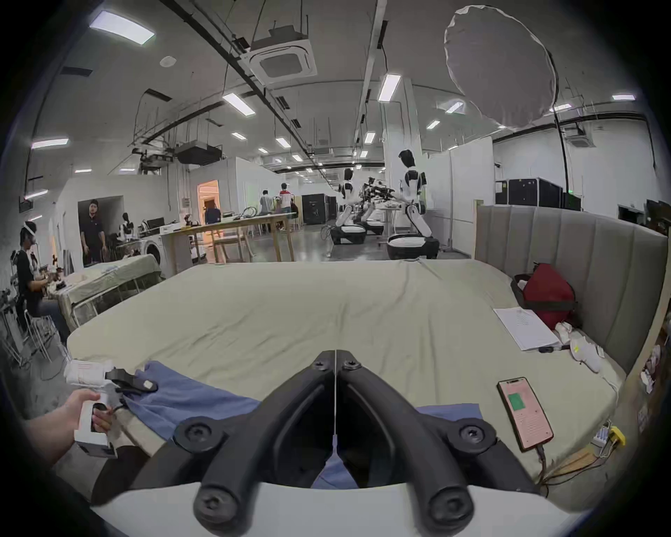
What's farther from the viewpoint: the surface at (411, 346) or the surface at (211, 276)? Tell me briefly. The surface at (211, 276), by depth.
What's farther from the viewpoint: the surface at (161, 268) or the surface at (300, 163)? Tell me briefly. The surface at (300, 163), by depth.
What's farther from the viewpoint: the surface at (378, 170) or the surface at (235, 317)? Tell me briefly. The surface at (378, 170), by depth.
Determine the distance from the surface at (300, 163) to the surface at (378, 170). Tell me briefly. Close to 11.1 feet.
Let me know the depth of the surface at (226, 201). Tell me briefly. Close to 20.4 feet.
